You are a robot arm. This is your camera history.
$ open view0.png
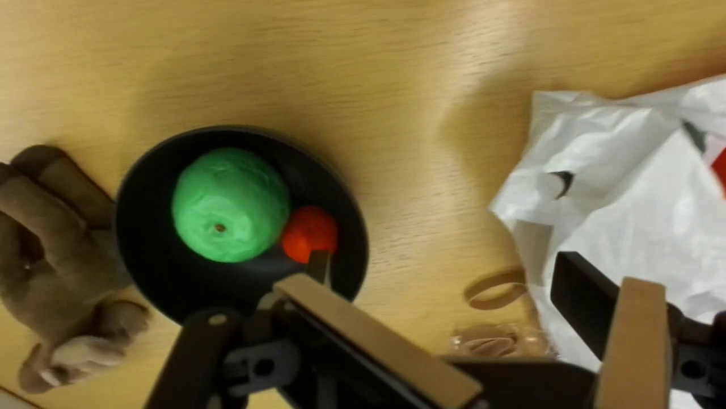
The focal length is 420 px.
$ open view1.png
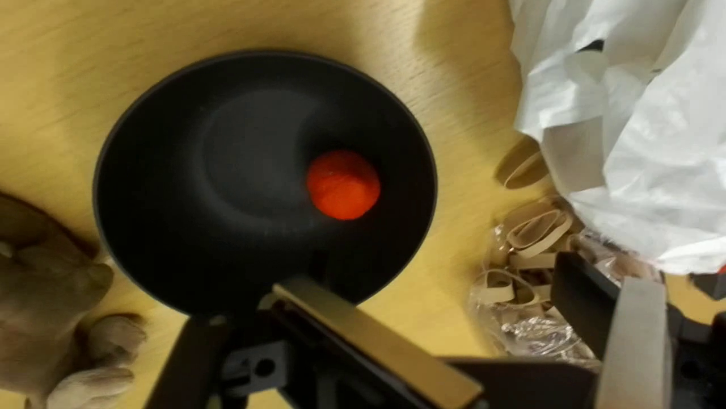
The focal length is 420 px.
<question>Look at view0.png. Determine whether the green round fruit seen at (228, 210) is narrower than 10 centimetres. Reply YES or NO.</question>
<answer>YES</answer>
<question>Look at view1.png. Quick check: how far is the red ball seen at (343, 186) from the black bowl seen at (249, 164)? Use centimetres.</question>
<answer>About 6.7 centimetres</answer>
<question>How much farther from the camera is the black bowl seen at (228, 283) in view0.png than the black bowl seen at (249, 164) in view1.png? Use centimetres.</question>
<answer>8.2 centimetres</answer>
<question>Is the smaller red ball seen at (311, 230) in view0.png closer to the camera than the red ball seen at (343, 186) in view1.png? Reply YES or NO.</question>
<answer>NO</answer>
